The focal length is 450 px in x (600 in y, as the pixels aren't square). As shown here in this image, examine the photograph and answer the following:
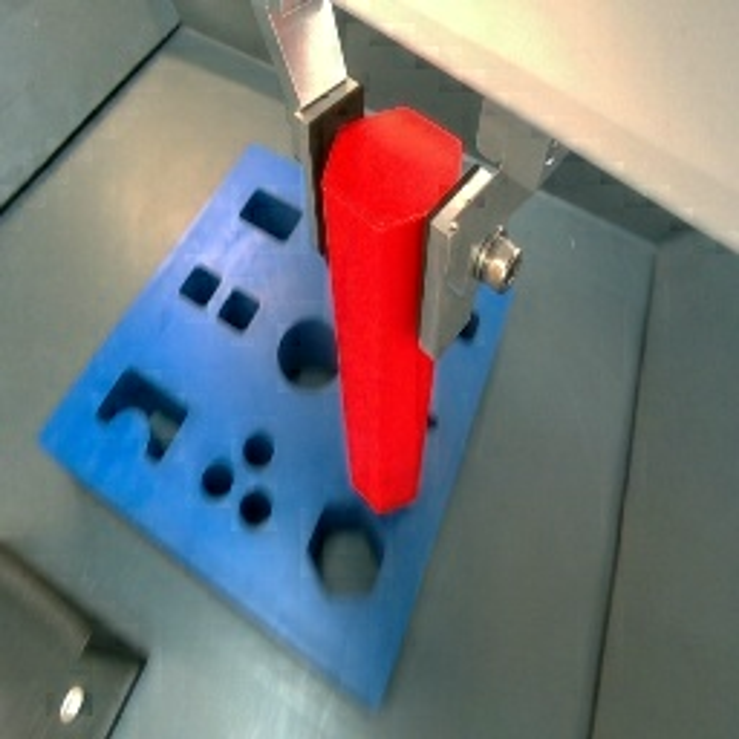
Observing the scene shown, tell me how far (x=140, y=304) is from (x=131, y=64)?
0.945 ft

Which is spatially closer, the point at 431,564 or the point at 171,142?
the point at 431,564

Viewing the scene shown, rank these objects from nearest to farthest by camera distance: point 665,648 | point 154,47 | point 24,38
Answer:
point 665,648 → point 24,38 → point 154,47

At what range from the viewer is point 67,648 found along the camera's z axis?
0.27 meters

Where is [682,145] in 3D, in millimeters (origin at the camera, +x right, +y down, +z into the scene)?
(49, -26, 68)

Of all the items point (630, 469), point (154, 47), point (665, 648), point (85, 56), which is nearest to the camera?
point (665, 648)

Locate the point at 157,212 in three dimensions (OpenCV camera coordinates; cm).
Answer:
(-18.7, -10.8, 41.1)

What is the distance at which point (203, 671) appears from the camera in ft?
0.89

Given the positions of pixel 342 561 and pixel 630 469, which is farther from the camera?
pixel 630 469

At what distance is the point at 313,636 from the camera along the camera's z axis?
0.775ft

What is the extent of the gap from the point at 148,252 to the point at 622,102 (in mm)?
396

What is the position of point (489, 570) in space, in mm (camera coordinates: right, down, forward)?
(86, 102, 303)

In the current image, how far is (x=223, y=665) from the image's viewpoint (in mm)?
273

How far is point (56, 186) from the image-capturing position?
41.8cm

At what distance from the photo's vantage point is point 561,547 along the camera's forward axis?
1.020 ft

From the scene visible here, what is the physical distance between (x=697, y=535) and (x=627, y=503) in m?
0.05

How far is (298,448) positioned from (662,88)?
0.770 feet

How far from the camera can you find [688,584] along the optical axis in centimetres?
26.1

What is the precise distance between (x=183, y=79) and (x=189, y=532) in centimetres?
39.5

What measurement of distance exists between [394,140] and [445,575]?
234 millimetres

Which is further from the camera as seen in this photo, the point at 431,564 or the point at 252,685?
the point at 431,564

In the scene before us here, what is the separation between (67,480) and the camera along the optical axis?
31.3 cm

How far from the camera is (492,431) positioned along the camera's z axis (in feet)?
1.12
